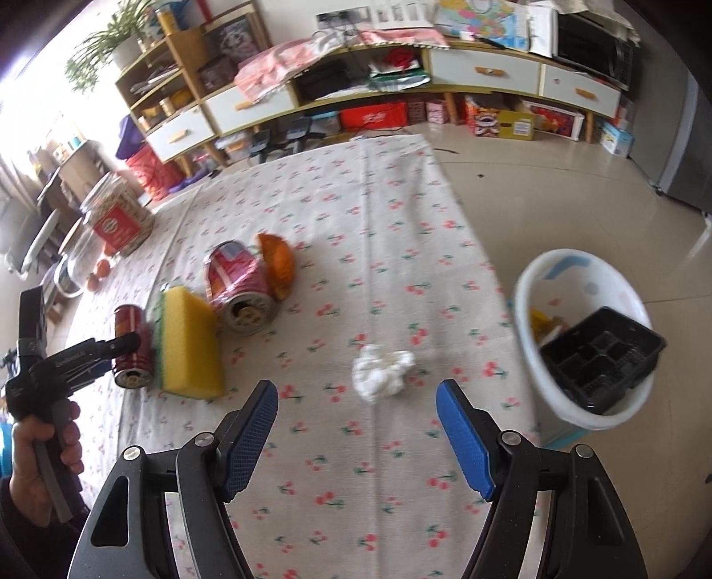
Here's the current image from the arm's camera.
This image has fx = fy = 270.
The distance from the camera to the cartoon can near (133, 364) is 203 mm.
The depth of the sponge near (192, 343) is 185 mm.
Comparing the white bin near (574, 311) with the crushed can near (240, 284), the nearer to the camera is the crushed can.
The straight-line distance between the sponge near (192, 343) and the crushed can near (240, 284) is 63 mm.
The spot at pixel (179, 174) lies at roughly 1167 mm from the camera.
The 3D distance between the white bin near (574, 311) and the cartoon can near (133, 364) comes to 524 mm.
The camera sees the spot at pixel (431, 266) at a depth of 238 mm.
